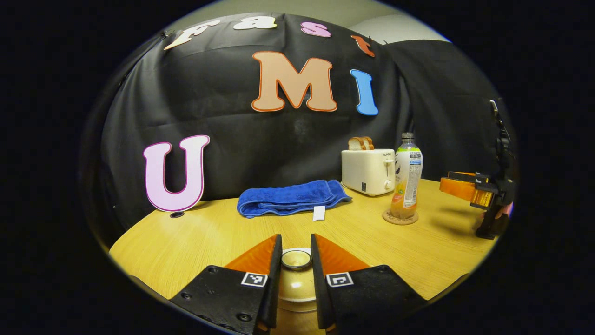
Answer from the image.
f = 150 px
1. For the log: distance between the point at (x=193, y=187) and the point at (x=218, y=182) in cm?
9.2
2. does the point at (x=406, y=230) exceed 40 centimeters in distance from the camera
No.
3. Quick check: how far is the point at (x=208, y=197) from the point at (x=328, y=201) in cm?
40.0
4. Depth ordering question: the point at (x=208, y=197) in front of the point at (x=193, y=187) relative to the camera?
No.
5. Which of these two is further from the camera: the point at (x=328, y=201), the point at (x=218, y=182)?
point at (x=218, y=182)
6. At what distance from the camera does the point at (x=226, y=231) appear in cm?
26.5
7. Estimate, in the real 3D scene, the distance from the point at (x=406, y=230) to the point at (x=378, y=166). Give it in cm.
20.9
